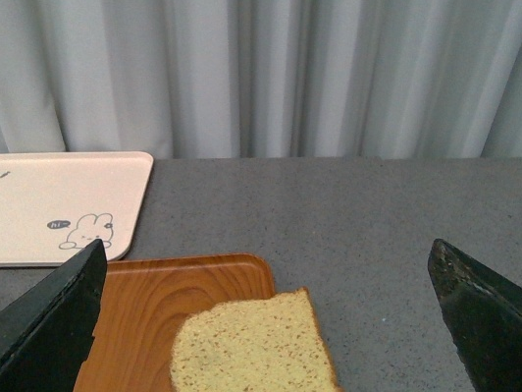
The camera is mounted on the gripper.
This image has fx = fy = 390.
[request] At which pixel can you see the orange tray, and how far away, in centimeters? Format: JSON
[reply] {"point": [159, 305], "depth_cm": 42.7}
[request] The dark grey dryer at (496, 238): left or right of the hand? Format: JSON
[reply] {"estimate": null}
